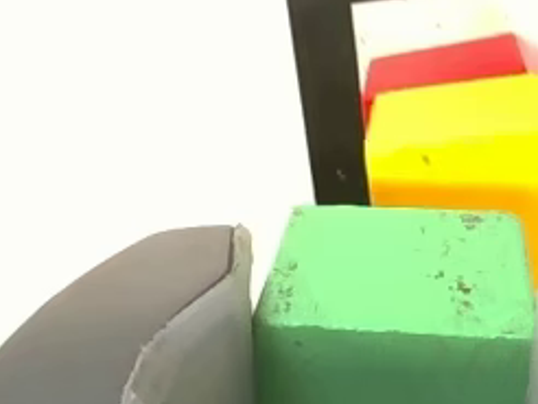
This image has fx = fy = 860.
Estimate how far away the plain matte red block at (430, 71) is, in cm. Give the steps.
Physical span ≈ 4.2 cm
Edge pixels: (364, 92), (516, 45)
Apparent span = √((516 − 364)² + (92 − 45)²) = 159 px
Depth = focal length × physical span / apparent span = 860 × 4.2 / 159 = 22.7 cm
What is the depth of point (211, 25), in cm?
24.8
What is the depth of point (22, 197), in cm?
29.0
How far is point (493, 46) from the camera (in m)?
0.231
